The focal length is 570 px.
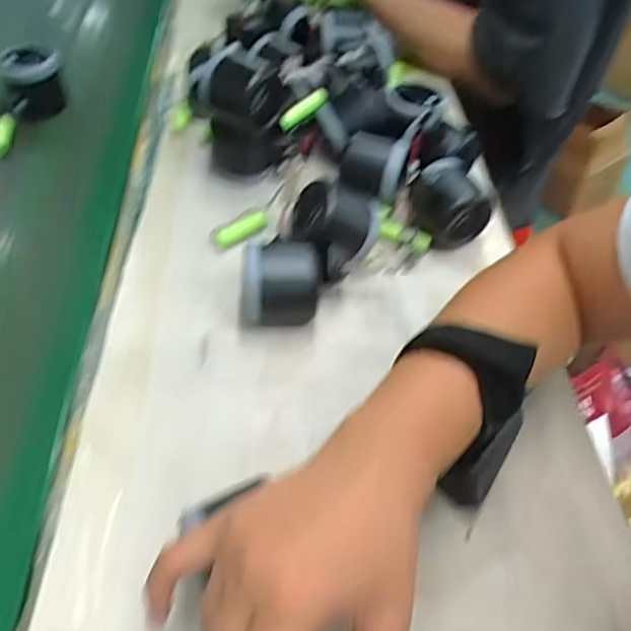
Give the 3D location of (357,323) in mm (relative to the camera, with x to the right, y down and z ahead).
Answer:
(33, 6, 449)

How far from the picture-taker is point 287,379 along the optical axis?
409mm

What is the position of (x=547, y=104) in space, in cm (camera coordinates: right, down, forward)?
(26.6, -24.2, 65.7)

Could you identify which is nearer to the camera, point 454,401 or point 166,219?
point 454,401

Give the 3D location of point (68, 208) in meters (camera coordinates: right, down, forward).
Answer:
(-0.340, -0.147, 0.789)

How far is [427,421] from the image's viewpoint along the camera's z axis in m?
0.286

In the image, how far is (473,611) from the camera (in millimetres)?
310

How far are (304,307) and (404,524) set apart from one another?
0.199 m

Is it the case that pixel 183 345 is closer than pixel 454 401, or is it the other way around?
pixel 454 401

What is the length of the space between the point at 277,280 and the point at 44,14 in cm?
70.2

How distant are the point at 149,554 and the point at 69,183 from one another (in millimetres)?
572

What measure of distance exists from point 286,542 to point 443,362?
123 millimetres

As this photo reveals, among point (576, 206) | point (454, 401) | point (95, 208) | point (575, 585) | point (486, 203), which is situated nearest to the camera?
point (454, 401)

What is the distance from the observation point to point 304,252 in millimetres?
418

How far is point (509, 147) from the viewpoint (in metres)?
0.695

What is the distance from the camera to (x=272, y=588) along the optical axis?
22.3 centimetres

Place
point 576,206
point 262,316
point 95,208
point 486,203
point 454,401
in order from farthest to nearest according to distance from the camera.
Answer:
point 576,206 → point 95,208 → point 486,203 → point 262,316 → point 454,401

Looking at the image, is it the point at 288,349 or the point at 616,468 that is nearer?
the point at 288,349

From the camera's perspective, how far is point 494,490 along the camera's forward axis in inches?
13.75

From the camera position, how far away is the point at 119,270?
1.565ft

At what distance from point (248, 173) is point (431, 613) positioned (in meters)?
0.410

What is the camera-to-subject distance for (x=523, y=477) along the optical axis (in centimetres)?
35.7

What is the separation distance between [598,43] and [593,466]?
1.574 ft
